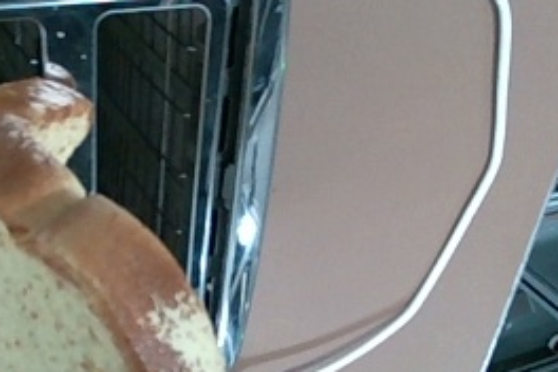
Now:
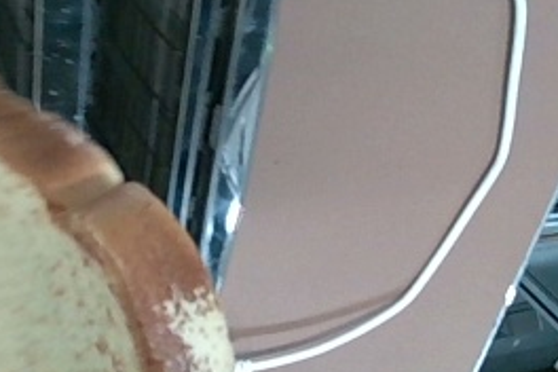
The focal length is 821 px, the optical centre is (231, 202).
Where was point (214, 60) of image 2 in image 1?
[224, 119]
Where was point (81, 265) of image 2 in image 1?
moved
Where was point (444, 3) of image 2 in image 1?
[430, 16]
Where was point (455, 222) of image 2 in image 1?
[454, 230]
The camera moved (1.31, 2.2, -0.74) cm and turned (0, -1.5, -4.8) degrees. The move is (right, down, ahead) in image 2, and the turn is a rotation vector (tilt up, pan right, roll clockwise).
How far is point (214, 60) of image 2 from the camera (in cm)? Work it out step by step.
Same point in image 1: (224, 119)
Lens distortion: small
With the camera's turn undone = (224, 119) rotated by (0, 1.5, 4.8) degrees = (252, 120)
Disparity in y = 120 − 60 = 60 px
Pixels from centre = 120 − 202 = -82 px
Depth = (focal length × move down − pixels from centre × move ahead) / disparity = (821 × 2.2 − (-82) × (-0.74)) / 60 = (1806.2 − 60.68) / 60 = 1745.52 / 60 = 29.1 cm
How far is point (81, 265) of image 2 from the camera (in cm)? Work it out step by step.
Same point in image 1: it moved, so can't triangulate
Estimated depth ≈ 15.6 cm
